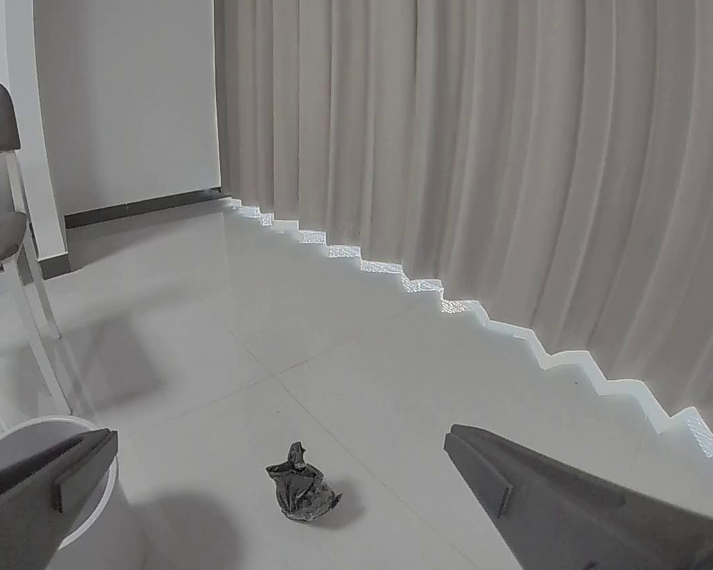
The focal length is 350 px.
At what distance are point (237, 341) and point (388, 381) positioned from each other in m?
0.447

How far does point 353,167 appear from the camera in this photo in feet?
4.849

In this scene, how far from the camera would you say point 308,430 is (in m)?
0.756

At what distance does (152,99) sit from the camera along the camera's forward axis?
1.770 metres

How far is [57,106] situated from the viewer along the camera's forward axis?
1390 mm

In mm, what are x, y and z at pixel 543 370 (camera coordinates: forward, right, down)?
(1010, 553, 249)

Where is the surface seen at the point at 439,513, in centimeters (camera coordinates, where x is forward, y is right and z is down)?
(61.2, 17.0, 42.3)

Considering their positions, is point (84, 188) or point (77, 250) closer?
point (77, 250)

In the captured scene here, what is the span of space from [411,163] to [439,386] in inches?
31.10

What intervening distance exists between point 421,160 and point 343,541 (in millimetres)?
1109

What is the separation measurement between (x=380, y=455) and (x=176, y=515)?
41.7 cm

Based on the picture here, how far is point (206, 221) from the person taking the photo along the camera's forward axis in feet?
6.372

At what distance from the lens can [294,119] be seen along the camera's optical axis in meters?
1.626

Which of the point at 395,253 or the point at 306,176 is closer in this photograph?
the point at 395,253

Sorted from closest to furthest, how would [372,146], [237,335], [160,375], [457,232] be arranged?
[160,375], [237,335], [457,232], [372,146]

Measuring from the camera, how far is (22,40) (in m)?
0.758

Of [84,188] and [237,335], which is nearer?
[237,335]

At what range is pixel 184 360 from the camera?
0.896 meters

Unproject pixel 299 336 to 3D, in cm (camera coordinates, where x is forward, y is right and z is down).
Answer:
(105.6, -16.9, 15.6)

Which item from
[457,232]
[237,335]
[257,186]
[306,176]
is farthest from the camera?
[257,186]

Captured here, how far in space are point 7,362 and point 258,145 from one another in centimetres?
160.6

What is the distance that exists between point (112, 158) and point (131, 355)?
5.089 feet

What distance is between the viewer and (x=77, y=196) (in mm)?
1669
